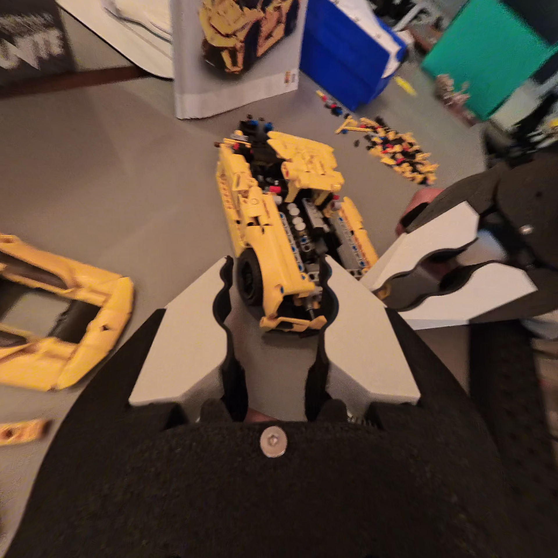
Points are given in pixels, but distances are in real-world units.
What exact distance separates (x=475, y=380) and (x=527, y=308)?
164 millimetres

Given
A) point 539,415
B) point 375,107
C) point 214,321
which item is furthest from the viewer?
point 375,107

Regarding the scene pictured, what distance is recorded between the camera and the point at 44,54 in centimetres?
19.9

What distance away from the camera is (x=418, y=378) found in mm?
67

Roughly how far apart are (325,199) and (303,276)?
3.59 inches

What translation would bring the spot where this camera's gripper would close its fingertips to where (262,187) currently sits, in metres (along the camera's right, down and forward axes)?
(-0.014, -0.065, 0.048)

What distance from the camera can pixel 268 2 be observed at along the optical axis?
0.893 feet

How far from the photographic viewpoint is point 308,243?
19.5cm

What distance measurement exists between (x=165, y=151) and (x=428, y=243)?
246 millimetres

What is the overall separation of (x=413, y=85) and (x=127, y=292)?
3.792 ft

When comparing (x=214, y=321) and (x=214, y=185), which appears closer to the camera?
(x=214, y=321)

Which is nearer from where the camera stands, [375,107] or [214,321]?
[214,321]

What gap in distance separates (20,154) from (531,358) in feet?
1.826

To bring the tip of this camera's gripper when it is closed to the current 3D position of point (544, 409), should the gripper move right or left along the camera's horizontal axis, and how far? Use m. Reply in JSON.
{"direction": "right", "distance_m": 0.294}

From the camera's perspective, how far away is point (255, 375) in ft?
0.555

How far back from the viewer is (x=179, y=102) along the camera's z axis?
246 millimetres

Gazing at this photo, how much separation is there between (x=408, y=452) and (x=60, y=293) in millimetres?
176

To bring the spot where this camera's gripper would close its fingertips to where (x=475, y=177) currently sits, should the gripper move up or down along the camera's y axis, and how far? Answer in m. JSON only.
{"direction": "up", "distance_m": 0.052}

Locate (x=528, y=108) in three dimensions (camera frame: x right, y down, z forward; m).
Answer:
(4.546, -3.106, 4.266)

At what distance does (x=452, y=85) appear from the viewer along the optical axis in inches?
41.54

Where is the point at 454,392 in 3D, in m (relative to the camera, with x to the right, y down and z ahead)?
(0.047, 0.031, 0.063)

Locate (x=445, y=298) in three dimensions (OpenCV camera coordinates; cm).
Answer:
(10.4, 1.2, 14.6)

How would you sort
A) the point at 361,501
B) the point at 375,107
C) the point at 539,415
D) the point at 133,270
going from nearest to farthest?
1. the point at 361,501
2. the point at 133,270
3. the point at 539,415
4. the point at 375,107

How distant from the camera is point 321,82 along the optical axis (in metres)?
0.468

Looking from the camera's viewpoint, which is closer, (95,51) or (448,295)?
(448,295)

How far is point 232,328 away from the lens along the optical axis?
17.7 centimetres

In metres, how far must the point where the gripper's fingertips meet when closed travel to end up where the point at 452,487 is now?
0.125
